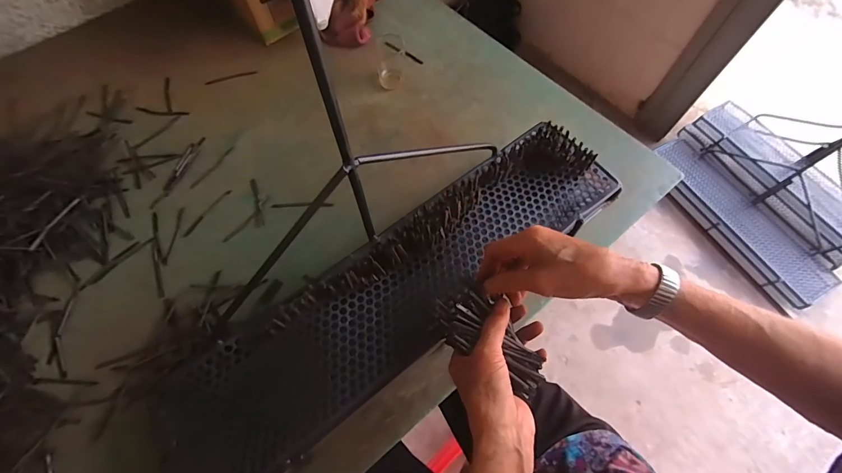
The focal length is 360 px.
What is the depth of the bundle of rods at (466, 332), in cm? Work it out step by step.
Opposite edges: (446, 296), (534, 396)
True size ≈ 13.5 cm
Size in pixels = sqrt((534 - 446)^2 + (396 - 296)^2) = 133 px
Depth = focal length * true size / size in pixels = 360 * 13.5 / 133 = 36.5 cm
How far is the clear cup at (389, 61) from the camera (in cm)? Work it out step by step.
Opposite edges: (390, 33), (393, 90)
True size ≈ 10.6 cm
Size in pixels = sqrt((393 - 390)^2 + (90 - 33)^2) = 57 px
Depth = focal length * true size / size in pixels = 360 * 10.6 / 57 = 66.9 cm
